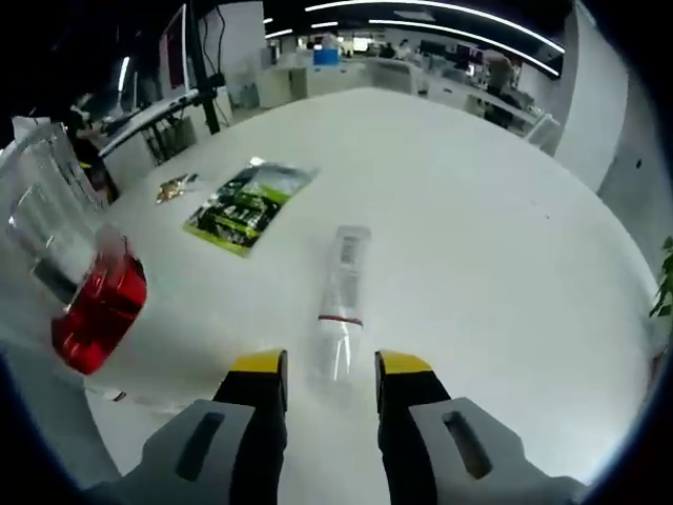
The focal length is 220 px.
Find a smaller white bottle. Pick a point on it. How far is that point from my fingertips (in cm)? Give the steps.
Where the fingertips would meet: at (351, 344), depth ≈ 12.8 cm
Smaller white bottle: at (340, 318), depth ≈ 13.1 cm
Ahead = object depth - fingertip depth = 13.1 - 12.8 = 0.3 cm
Right of the fingertips ≈ -0.7 cm
Down from the fingertips ≈ -1.6 cm
Total distance = √(ahead² + right² + down²) = √(0.3² + (-0.7)² + (-1.6)²) = 1.8 cm
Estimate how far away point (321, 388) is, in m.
0.13
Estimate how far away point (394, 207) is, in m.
0.24
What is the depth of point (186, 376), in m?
0.13
